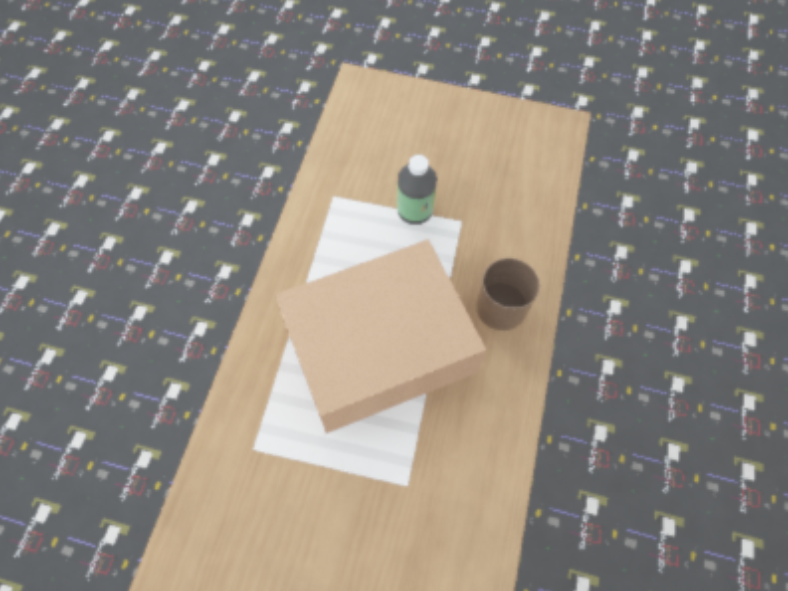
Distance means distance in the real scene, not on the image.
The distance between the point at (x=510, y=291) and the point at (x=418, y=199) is 21.9 cm.
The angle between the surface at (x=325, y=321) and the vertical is 90 degrees.
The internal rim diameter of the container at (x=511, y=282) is 8.5 cm.
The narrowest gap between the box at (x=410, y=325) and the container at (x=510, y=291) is 4.5 cm.
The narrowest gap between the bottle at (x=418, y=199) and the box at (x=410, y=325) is 8.9 cm.
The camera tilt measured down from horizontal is 65 degrees.
